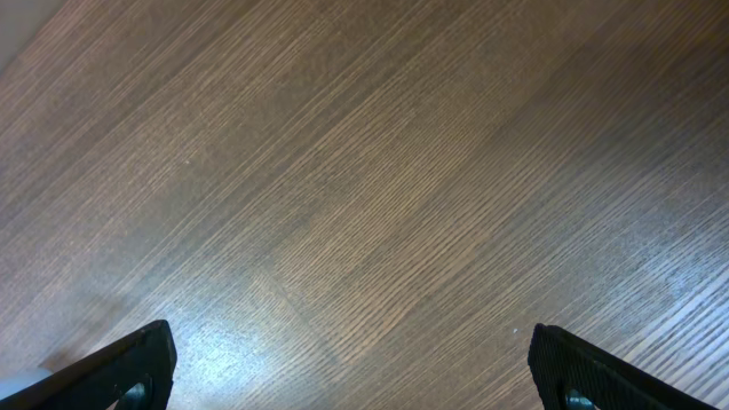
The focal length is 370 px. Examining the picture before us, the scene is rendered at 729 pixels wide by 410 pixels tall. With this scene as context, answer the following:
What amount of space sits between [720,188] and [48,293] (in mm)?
522

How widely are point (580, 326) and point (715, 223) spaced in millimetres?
114

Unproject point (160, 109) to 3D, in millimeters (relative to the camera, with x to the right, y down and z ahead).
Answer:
(-169, -80, 305)

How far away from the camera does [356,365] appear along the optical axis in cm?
27.7

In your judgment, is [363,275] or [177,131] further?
[177,131]

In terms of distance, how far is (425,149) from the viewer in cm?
27.8

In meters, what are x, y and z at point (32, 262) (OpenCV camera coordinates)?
(-0.285, 0.050, 0.313)

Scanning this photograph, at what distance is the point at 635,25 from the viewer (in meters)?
0.264

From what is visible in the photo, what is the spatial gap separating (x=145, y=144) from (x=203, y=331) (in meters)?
0.160

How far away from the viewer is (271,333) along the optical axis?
0.286 m

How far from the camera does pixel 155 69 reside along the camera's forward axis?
1.008 ft

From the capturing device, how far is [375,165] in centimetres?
28.2

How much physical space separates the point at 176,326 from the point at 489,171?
0.893 feet

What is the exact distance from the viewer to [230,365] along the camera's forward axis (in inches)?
11.37

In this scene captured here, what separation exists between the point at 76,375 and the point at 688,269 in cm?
33.2

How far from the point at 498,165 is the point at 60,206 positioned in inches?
14.24

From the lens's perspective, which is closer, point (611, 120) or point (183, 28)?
point (611, 120)

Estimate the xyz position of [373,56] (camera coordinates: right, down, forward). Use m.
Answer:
(0.007, -0.115, 0.286)

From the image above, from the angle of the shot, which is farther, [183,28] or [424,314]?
[183,28]

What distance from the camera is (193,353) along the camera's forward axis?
29.3 centimetres

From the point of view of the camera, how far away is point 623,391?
0.213 feet
